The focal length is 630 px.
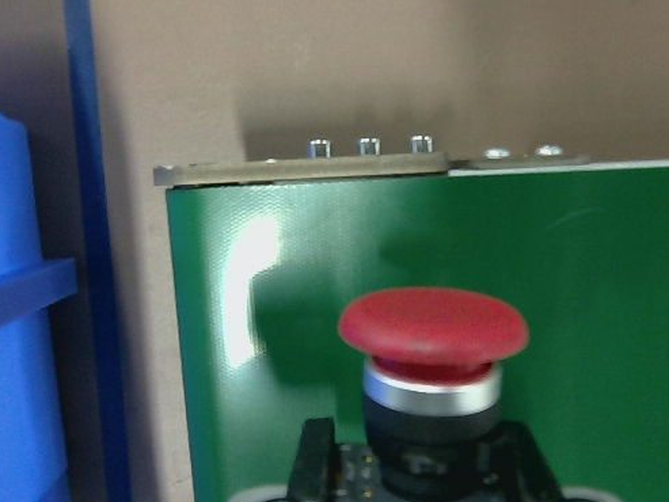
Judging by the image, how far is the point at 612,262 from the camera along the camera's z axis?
173 millimetres

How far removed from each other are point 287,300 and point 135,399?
0.114 m

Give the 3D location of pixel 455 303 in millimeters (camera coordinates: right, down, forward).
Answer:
(29, 13, 151)

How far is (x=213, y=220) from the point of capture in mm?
177

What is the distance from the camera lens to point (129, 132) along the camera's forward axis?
0.795 feet

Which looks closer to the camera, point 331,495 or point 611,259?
point 331,495

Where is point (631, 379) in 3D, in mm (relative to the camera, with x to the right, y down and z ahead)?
(86, 37, 179)

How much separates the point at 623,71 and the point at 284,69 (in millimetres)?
127

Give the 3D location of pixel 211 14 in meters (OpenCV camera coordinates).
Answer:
(-0.045, -0.088, 0.233)

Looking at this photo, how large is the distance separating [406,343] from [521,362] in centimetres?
6.0

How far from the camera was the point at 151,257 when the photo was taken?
25.0cm

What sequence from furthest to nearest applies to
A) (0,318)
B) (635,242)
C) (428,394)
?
1. (0,318)
2. (635,242)
3. (428,394)

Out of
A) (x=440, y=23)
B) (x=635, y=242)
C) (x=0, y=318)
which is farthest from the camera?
(x=440, y=23)

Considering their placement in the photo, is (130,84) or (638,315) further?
(130,84)

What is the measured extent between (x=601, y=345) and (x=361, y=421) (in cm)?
7.3

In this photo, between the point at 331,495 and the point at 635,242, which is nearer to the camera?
the point at 331,495

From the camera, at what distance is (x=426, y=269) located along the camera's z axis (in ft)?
0.578

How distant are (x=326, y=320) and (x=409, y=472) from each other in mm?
55

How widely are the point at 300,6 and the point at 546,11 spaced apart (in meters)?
0.091

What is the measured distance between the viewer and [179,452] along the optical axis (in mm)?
263

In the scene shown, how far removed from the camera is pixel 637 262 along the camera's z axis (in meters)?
0.173

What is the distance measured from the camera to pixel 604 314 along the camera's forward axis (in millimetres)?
176

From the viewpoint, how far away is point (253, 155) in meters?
0.241
